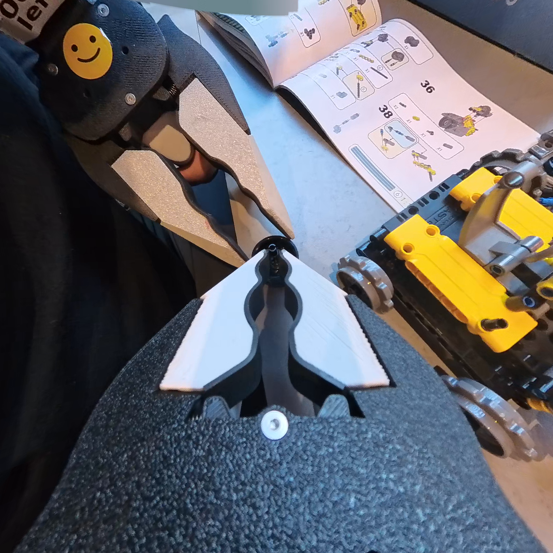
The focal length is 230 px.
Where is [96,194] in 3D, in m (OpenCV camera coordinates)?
(-0.161, -0.073, 0.206)

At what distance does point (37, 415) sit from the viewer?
132 mm

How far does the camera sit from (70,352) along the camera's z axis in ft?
0.473

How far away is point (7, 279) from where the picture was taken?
120 millimetres

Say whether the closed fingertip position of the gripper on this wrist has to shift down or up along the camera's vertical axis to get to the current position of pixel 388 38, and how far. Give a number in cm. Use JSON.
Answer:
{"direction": "up", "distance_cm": 19.6}

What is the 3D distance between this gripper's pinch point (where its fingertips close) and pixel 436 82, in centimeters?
20.8

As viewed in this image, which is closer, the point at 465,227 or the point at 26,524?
the point at 465,227

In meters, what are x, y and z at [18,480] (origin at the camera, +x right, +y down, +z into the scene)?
(-0.144, 0.114, 0.130)

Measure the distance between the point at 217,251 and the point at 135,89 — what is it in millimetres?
95

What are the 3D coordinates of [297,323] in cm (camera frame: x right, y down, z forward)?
(0.8, 1.8, 8.7)

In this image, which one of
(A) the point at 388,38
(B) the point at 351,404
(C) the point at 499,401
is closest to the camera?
(B) the point at 351,404

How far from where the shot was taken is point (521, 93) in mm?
190

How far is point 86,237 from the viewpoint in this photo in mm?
160

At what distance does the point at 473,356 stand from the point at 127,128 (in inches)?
8.73

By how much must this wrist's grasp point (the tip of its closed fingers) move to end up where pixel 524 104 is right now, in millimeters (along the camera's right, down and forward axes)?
(199, -124, 33)

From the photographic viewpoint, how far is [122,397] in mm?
60

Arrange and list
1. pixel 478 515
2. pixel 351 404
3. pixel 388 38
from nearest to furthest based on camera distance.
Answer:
pixel 478 515, pixel 351 404, pixel 388 38

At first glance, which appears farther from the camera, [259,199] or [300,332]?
[259,199]

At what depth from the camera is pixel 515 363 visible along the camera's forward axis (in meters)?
0.111

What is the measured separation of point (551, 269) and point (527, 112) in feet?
0.529

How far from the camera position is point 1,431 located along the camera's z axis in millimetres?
120

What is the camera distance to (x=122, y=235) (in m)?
0.191

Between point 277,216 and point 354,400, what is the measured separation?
4.23 inches

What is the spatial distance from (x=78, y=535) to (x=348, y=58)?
0.301 m

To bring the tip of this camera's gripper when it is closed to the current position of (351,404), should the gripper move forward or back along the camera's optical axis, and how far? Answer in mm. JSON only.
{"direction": "back", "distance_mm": 92}

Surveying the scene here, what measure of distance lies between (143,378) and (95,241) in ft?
0.480

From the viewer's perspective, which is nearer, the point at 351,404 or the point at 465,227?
the point at 351,404
